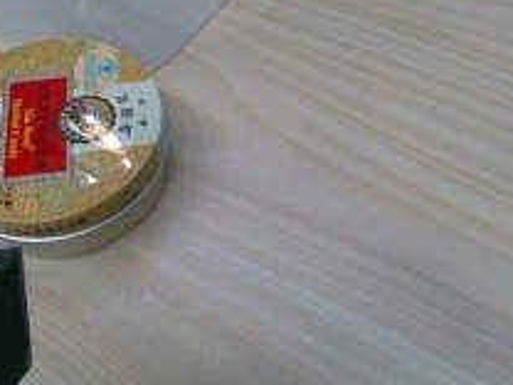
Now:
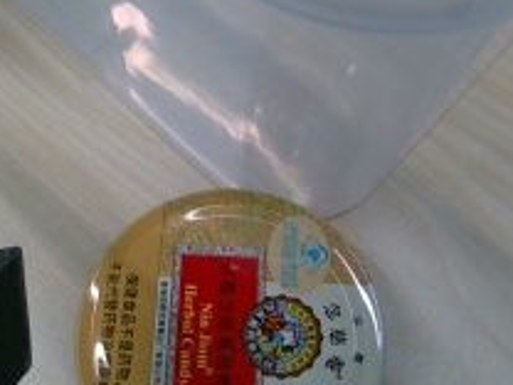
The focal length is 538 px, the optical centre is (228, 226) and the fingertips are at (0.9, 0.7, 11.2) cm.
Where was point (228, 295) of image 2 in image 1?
[45, 101]
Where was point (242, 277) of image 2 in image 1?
[55, 89]
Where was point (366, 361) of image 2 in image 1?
[149, 124]
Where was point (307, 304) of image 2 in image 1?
[104, 98]
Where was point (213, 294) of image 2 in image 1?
[34, 103]
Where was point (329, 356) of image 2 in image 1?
[121, 125]
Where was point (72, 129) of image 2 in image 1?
out of view
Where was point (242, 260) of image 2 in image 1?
[55, 80]
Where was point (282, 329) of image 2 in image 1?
[85, 115]
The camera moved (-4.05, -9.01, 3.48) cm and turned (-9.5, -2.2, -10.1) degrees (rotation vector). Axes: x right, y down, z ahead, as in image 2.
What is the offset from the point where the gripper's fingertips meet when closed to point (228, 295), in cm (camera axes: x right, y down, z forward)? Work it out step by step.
In image 1: (45, 101)
Lens distortion: small
Corrected for the turn = (45, 101) rotated by (9.5, 2.2, 10.1) degrees = (91, -26)
Parallax in y = -26 − 295 = -321 px
Pixels from centre = -26 − 226 = -252 px
Depth = (focal length × move down − pixels from centre × move ahead) ÷ parallax = (538 × (-9.01) − (-252) × 3.48) ÷ (-321) = (-4847.38 − (-876.96)) ÷ (-321) = -3970.42 ÷ (-321) = 12.4 cm
Right of the camera = (x − centre x) × depth ÷ focal length = (228 − 228) × 12.4 ÷ 538 = 0.0 cm
Down from the camera = (y − centre y) × depth ÷ focal length = (295 − 226) × 12.4 ÷ 538 = 1.6 cm
Offset = (right, down, depth) − fingertips = (0.0, 1.6, 12.4) − (0.9, 0.7, 11.2) = (-0.9, 0.9, 1.2) cm
Between the fingers? maybe
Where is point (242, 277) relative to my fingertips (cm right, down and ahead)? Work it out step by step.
In image 1: (55, 89)
Lens distortion: small
Corrected for the turn = (55, 89) rotated by (9.5, 2.2, 10.1) degrees = (103, -37)
Parallax in y = -37 − 277 = -314 px
Pixels from centre = -37 − 226 = -263 px
Depth = (focal length × move down − pixels from centre × move ahead) ÷ parallax = (538 × (-9.01) − (-263) × 3.48) ÷ (-314) = (-4847.38 − (-915.24)) ÷ (-314) = -3932.14 ÷ (-314) = 12.5 cm
Right of the camera = (x − centre x) × depth ÷ focal length = (242 − 228) × 12.5 ÷ 538 = 0.3 cm
Down from the camera = (y − centre y) × depth ÷ focal length = (277 − 226) × 12.5 ÷ 538 = 1.2 cm
Offset = (right, down, depth) − fingertips = (0.3, 1.2, 12.5) − (0.9, 0.7, 11.2) = (-0.6, 0.5, 1.3) cm
Between the fingers? maybe
